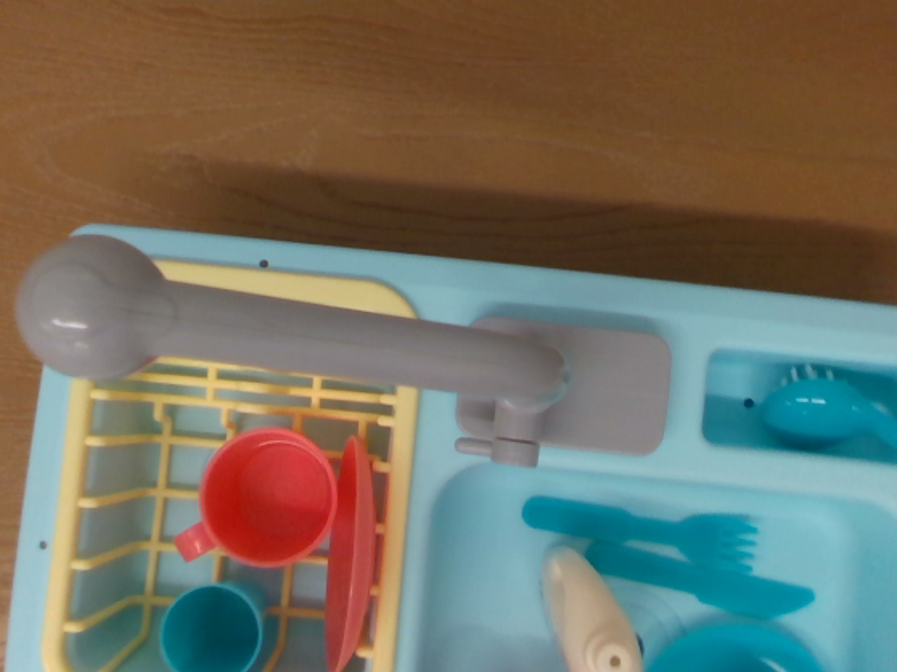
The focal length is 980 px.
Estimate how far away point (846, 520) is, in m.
0.454
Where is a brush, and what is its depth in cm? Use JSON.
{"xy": [828, 413], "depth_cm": 42.3}
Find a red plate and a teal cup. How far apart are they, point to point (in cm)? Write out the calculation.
Red plate: pixel (349, 550), depth ≈ 39.2 cm
Teal cup: pixel (212, 635), depth ≈ 44.7 cm
Offset across the image ≈ 8.2 cm
Depth offset = 44.7 − 39.2 = 5.5 cm
Distance = √(offset across the image² + depth offset²) = √(8.2² + 5.5²) = 9.9 cm
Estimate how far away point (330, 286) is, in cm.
40.8
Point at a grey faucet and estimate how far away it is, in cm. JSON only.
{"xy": [298, 333], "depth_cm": 22.8}
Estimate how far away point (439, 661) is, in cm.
46.0
